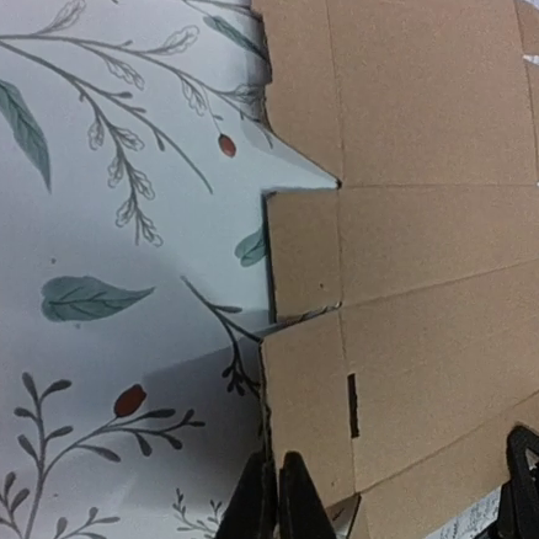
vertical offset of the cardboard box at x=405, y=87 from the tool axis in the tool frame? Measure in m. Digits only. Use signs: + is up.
+0.082

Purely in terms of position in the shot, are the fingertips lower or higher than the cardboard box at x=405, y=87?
lower

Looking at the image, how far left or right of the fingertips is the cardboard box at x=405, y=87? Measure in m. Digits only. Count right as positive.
+0.061

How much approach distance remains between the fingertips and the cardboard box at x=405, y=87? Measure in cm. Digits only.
13.7

